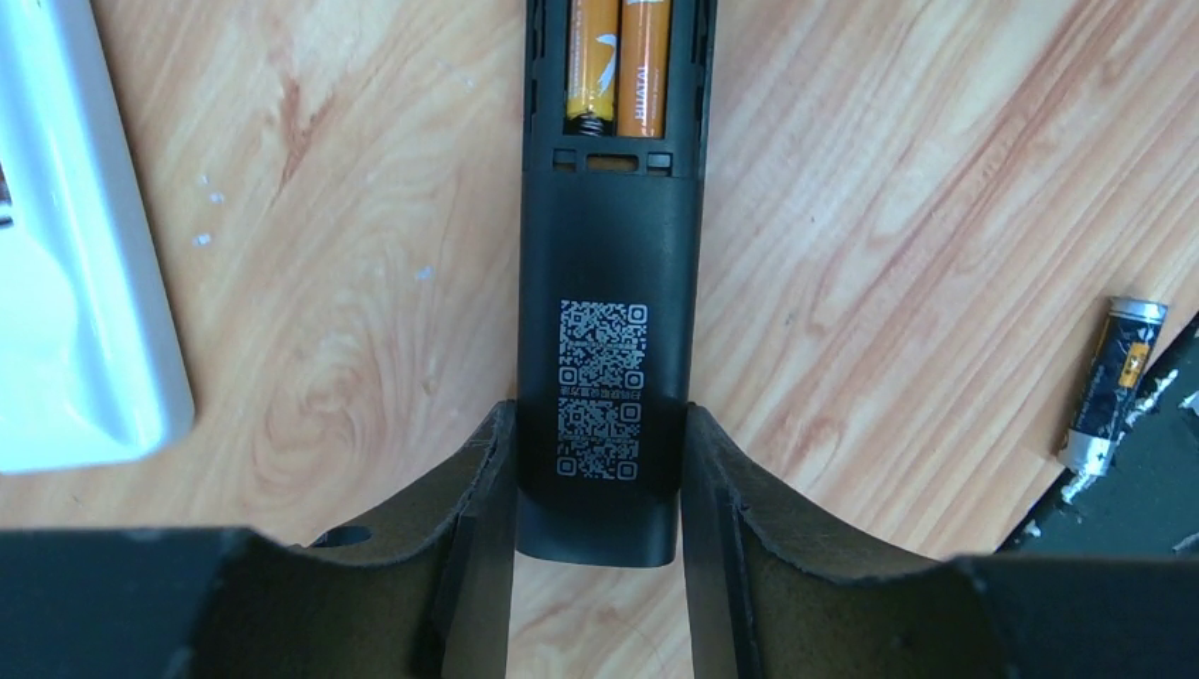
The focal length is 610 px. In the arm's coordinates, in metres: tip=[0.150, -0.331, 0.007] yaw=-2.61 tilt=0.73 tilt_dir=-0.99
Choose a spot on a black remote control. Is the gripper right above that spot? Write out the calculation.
Black remote control: at (601, 324)
Spot straight below the gripper: (604, 416)
Error right in the picture ≈ -0.001 m
Error up in the picture ≈ 0.025 m
Picture right, in the arm's axes = (cos(yaw), sin(yaw)) = (cos(-2.61), sin(-2.61)) = (-0.862, -0.507)
Picture up, in the arm's axes = (-sin(yaw), cos(yaw)) = (0.507, -0.862)
Move = error right × picture right + error up × picture up = -0.001 × (-0.862, -0.507) + 0.025 × (0.507, -0.862) = (0.014, -0.021) m
New position = tip + move = (0.150, -0.331) + (0.014, -0.021) = (0.164, -0.352) m
Distance to move = √(0.014² + (-0.021)²) = 0.025 m
Lined up (within 0.02 m)? 0.025 ≥ 0.02, so no
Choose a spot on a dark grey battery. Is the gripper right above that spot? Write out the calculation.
Dark grey battery: at (1117, 382)
Spot straight below the gripper: (604, 416)
Error right in the picture ≈ 0.120 m
Error up in the picture ≈ 0.012 m
Picture right, in the arm's axes = (cos(yaw), sin(yaw)) = (cos(-2.61), sin(-2.61)) = (-0.862, -0.507)
Picture up, in the arm's axes = (-sin(yaw), cos(yaw)) = (0.507, -0.862)
Move = error right × picture right + error up × picture up = 0.120 × (-0.862, -0.507) + 0.012 × (0.507, -0.862) = (-0.097, -0.071) m
New position = tip + move = (0.150, -0.331) + (-0.097, -0.071) = (0.053, -0.402) m
Distance to move = √((-0.097)² + (-0.071)²) = 0.120 m
Lined up (within 0.02 m)? 0.120 ≥ 0.02, so no
